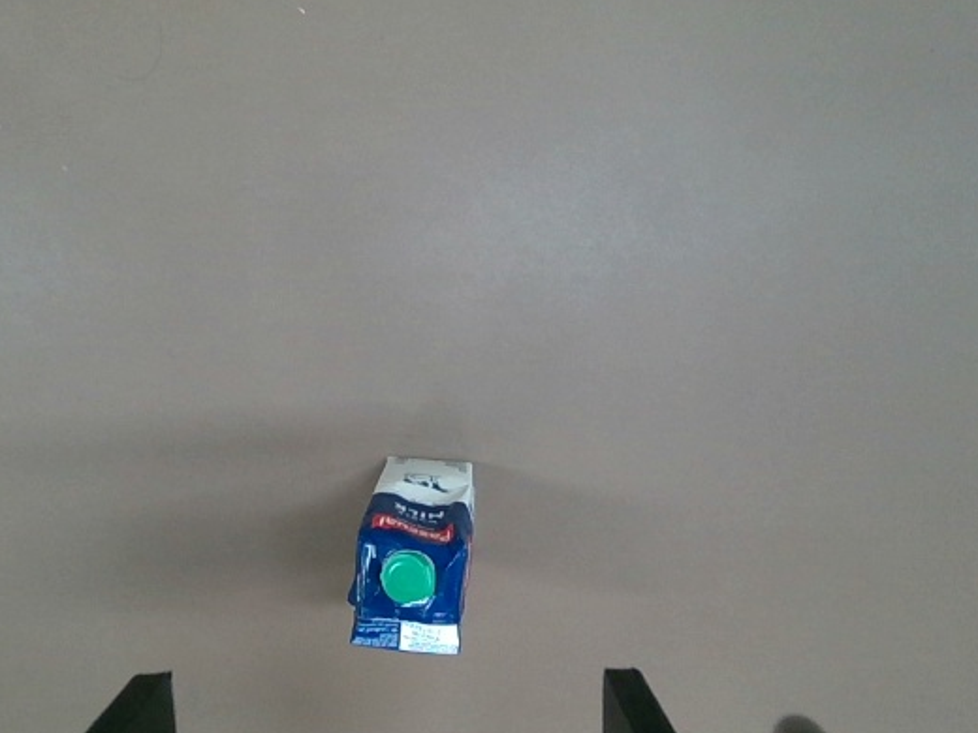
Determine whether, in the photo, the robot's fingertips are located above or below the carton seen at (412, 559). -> below
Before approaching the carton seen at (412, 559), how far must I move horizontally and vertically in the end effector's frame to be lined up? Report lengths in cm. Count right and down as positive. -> -0.1, 5.9
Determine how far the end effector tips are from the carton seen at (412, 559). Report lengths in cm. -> 28.2
